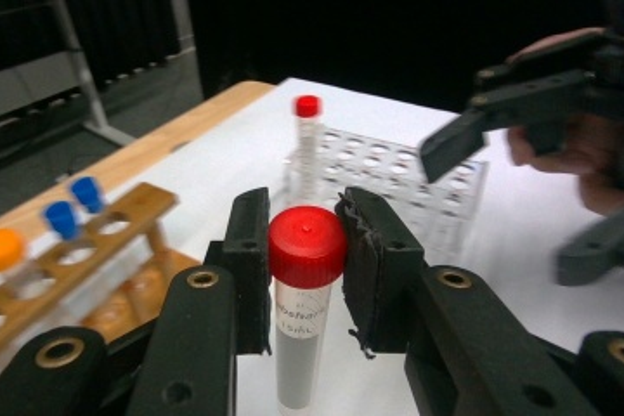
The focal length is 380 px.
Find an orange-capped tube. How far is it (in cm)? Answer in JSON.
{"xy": [0, 250], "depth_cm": 18.1}
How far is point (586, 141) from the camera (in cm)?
20.4
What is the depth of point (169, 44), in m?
2.468
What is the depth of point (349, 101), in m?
0.580
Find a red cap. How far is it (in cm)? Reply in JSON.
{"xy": [307, 247], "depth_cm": 8.9}
